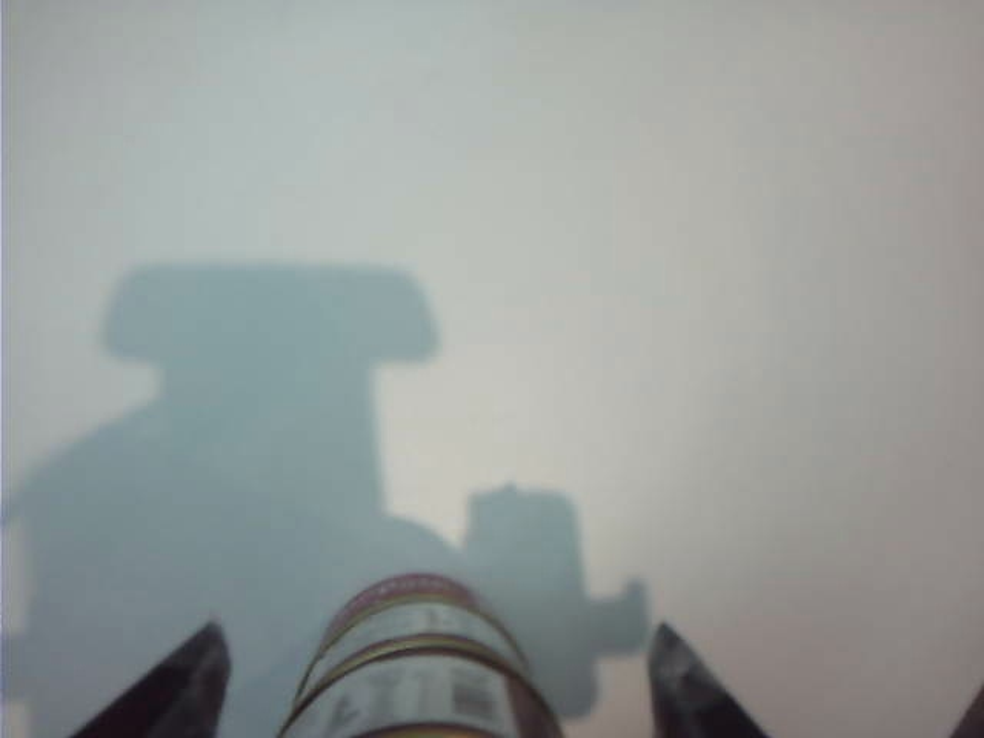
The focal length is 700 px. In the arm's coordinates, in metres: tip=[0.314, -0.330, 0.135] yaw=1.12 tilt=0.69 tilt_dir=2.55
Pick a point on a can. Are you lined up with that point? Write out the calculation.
Can: pixel (415, 660)
Where the gripper would land if it went straight down: (430, 590)
Gap right in the picture ≈ -0.002 m
Gap up in the picture ≈ -0.007 m
Picture right, in the arm's axes = (cos(yaw), sin(yaw)) = (cos(1.12), sin(1.12)) = (0.436, 0.900)
Picture up, in the arm's axes = (-sin(yaw), cos(yaw)) = (-0.900, 0.436)
Move = gap right × picture right + gap up × picture up = -0.002 × (0.436, 0.900) + (-0.007) × (-0.900, 0.436) = (0.005, -0.005) m
Target = tip + move = (0.314, -0.330) + (0.005, -0.005) = (0.319, -0.335) m
Length of the move = √(0.005² + (-0.005)²) = 0.007 m
Lined up (within 0.02 m)? 0.007 < 0.02, so yes
